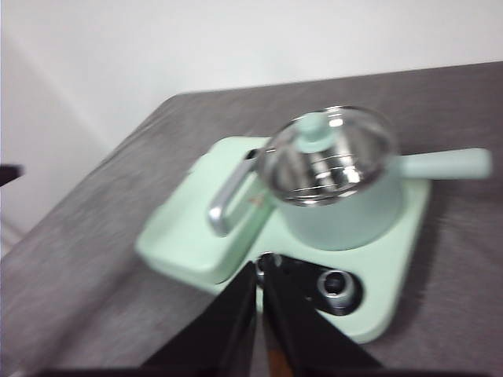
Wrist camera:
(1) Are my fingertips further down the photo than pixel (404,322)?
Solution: no
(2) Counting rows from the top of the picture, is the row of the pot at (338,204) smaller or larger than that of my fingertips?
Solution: smaller
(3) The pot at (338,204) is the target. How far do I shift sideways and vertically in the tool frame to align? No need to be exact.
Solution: 8 cm right, then 7 cm down
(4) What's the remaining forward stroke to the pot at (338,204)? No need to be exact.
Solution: 22 cm
